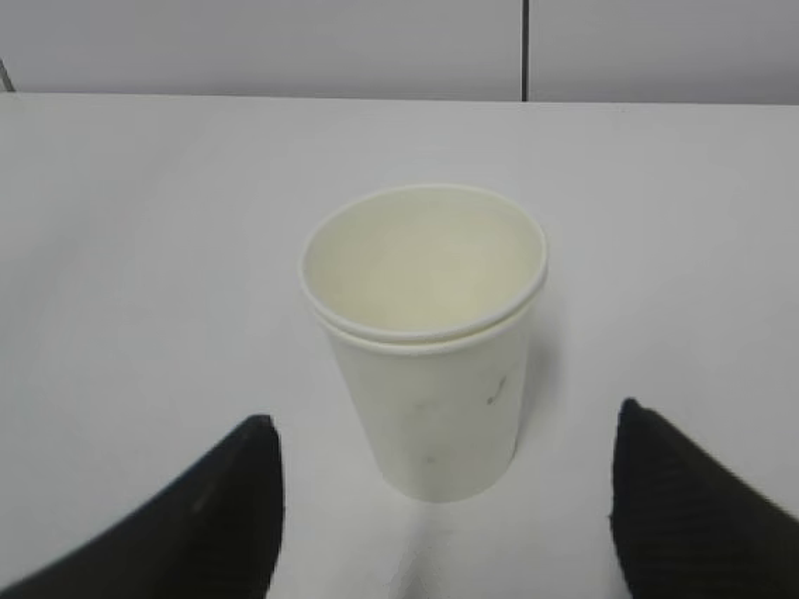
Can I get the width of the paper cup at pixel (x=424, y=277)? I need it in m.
Looks like 0.061 metres.

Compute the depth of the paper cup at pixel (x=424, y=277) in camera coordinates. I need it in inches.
The camera is 9.4 inches from the paper cup at pixel (x=424, y=277).

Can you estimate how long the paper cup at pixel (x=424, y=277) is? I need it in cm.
I make the paper cup at pixel (x=424, y=277) about 10.2 centimetres.

